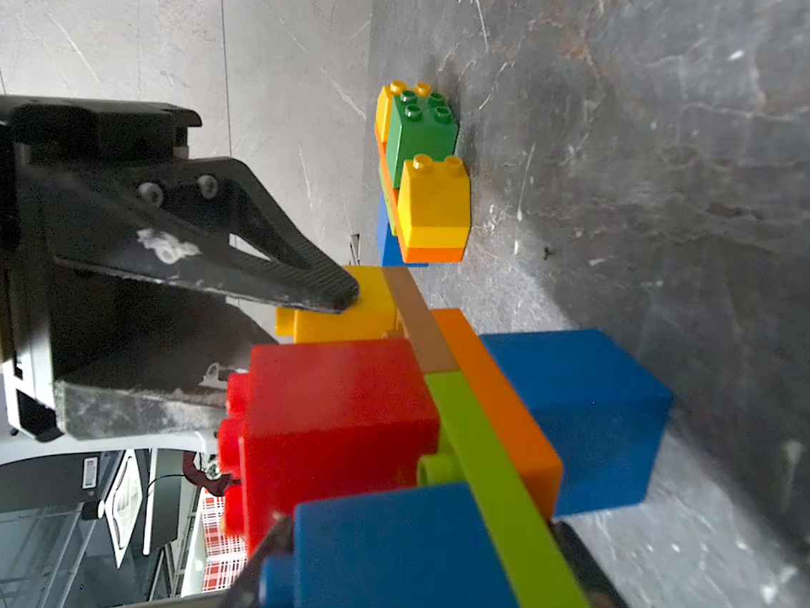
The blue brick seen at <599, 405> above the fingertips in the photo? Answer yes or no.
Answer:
yes
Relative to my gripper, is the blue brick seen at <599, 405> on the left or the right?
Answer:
right
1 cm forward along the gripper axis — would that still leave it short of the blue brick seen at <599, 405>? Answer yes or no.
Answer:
yes
